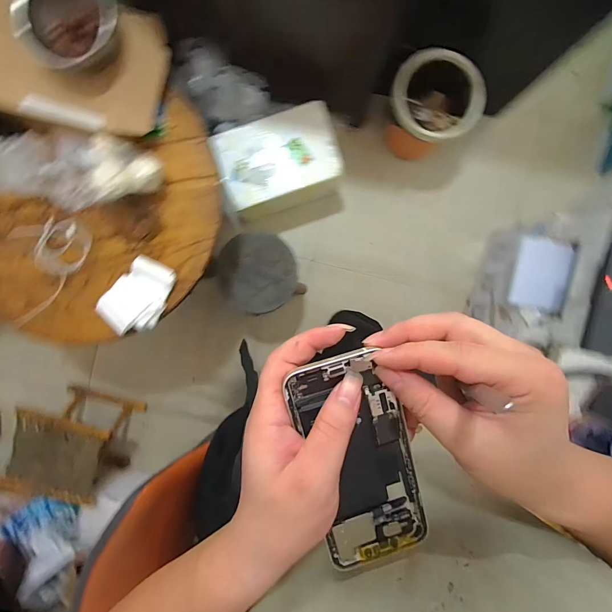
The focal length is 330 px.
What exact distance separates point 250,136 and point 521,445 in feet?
3.976

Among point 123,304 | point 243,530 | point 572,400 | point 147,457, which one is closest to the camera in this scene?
point 243,530

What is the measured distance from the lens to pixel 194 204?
2.797 feet

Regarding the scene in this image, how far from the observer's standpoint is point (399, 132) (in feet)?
4.178

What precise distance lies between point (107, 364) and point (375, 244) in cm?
123.1

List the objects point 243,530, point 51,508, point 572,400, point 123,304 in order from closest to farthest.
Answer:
point 243,530 → point 572,400 → point 123,304 → point 51,508

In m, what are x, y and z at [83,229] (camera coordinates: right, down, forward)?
(-0.581, -0.200, 0.856)

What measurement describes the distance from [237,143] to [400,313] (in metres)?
0.957

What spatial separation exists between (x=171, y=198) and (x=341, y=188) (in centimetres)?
69.9

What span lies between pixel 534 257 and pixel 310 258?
0.790 meters

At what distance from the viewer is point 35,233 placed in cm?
85.5

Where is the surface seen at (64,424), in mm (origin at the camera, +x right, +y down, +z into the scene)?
(-834, 410, 1133)

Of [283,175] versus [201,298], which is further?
[201,298]

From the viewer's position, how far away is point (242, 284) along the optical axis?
1.083 metres

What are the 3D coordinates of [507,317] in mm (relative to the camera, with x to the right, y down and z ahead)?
(678, 39, 1104)

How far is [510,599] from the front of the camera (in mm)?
202

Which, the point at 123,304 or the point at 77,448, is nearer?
the point at 123,304

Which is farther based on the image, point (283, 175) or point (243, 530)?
point (283, 175)

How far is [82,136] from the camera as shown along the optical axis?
0.843 metres

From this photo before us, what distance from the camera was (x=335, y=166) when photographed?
1.122 metres

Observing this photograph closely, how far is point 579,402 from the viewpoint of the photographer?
2.188 ft

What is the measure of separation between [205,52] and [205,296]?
805 millimetres

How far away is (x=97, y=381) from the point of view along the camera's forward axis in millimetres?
1366
